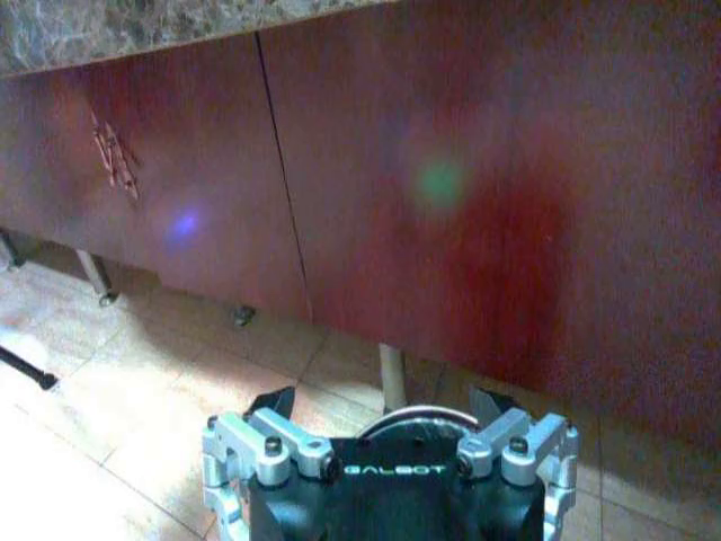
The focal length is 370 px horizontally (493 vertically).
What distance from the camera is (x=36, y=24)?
0.346 meters

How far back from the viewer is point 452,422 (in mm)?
421
